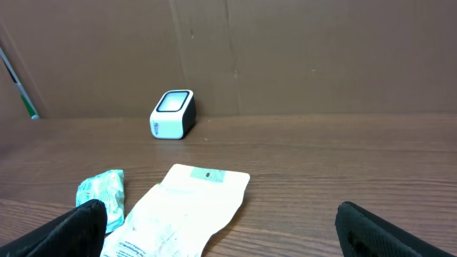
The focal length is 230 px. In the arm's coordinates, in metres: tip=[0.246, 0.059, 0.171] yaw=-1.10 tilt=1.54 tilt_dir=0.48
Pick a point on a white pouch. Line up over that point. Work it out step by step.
White pouch: at (178, 214)
Going straight down, the gripper lands: below the image
Gap right in the image ≈ -0.087 m
Gap up in the image ≈ 0.159 m
Image right, in the arm's axes = (cos(yaw), sin(yaw)) = (cos(-1.10), sin(-1.10)) = (0.454, -0.891)
Image up, in the arm's axes = (-sin(yaw), cos(yaw)) = (0.891, 0.454)
Move = gap right × image right + gap up × image up = -0.087 × (0.454, -0.891) + 0.159 × (0.891, 0.454) = (0.102, 0.150) m
Goal = tip + move = (0.246, 0.059) + (0.102, 0.150) = (0.348, 0.209) m
Distance to move = √(0.102² + 0.150²) = 0.181 m
Lined up before moving (within 0.02 m)? 0.181 ≥ 0.02, so no
